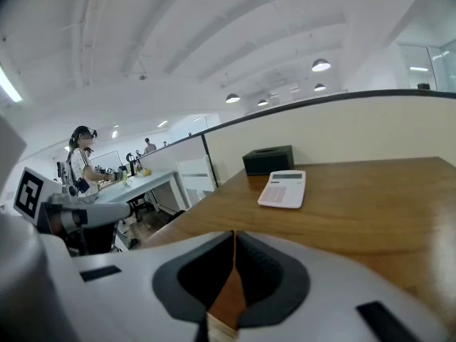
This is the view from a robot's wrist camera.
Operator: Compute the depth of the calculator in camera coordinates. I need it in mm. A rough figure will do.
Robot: 363
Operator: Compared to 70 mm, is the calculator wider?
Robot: yes
